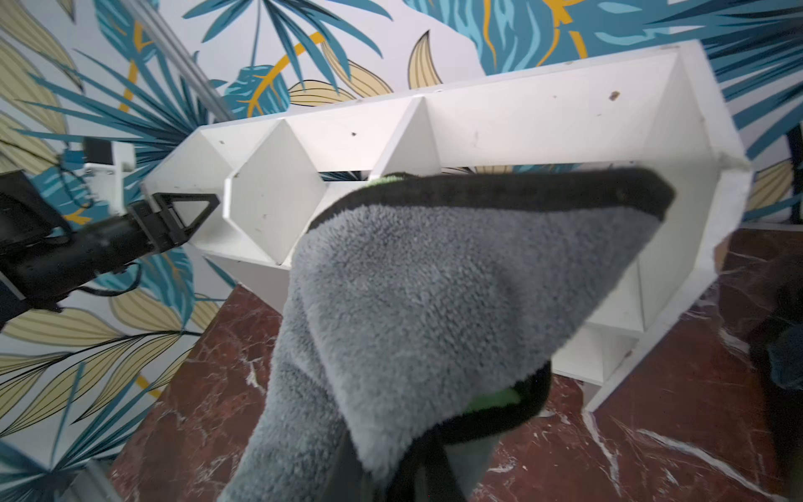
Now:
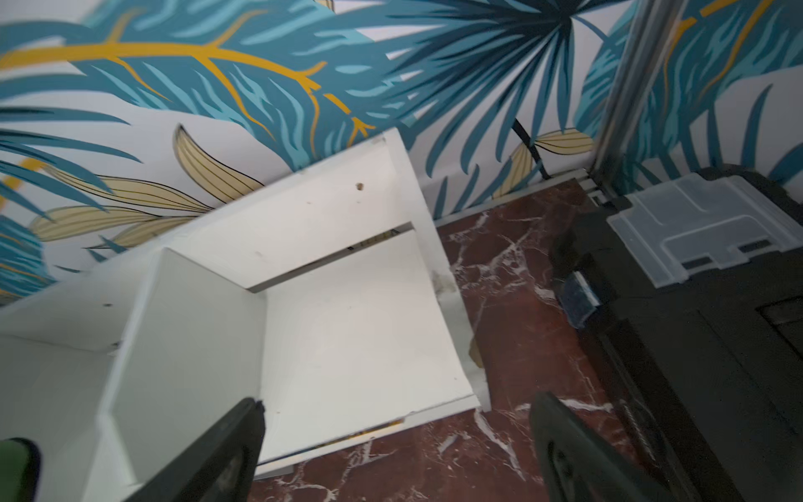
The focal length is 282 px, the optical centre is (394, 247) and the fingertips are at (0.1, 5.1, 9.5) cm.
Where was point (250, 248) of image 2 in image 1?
[475, 125]
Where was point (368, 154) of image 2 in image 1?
[649, 58]
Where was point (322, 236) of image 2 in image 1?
[541, 140]
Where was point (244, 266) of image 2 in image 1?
[457, 143]
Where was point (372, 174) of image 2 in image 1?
[636, 84]
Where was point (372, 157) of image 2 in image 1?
[651, 64]
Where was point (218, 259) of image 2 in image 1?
[446, 127]
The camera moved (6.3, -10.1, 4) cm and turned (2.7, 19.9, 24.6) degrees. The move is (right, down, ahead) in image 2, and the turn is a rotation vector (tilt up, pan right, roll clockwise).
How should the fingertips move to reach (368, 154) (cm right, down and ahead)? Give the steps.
Match in image 1: (649, 58)
Lens distortion: small
Without the rotation = (649, 58) rotated by (-2.7, -19.9, -24.6) degrees = (433, 51)
Shift in y = 51 - 154 = -103 px
Pixels from centre = 51 - 247 = -196 px
Depth = (focal length × move down - pixels from centre × move ahead) / shift = (282 × (-10.1) - (-196) × 4) / (-103) = (-2848.2 - (-784)) / (-103) = -2064.2 / (-103) = 20.0 cm
Right of the camera ≈ -1.9 cm
Down from the camera ≈ -6.2 cm
From the fingertips = (right, down, depth) - fingertips = (-1.9, -6.2, 20.0) - (0.1, 5.1, 9.5) = (-2.0, -11.3, 10.5) cm
Between the fingers? no
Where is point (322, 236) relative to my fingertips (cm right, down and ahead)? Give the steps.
Match in image 1: (541, 140)
Lens distortion: small
Without the rotation = (541, 140) rotated by (-2.7, -19.9, -24.6) degrees = (385, 136)
Shift in y = 136 - 236 = -100 px
Pixels from centre = 136 - 247 = -111 px
Depth = (focal length × move down - pixels from centre × move ahead) / shift = (282 × (-10.1) - (-111) × 4) / (-100) = (-2848.2 - (-444)) / (-100) = -2404.2 / (-100) = 24.0 cm
Right of the camera = (x - centre x) × depth / focal length = (322 - 394) × 24.0 / 282 = -6.1 cm
Down from the camera = (y - centre y) × depth / focal length = (236 - 247) × 24.0 / 282 = -0.9 cm
From the fingertips = (right, down, depth) - fingertips = (-6.1, -0.9, 24.0) - (0.1, 5.1, 9.5) = (-6.2, -6.0, 14.5) cm
Between the fingers? no
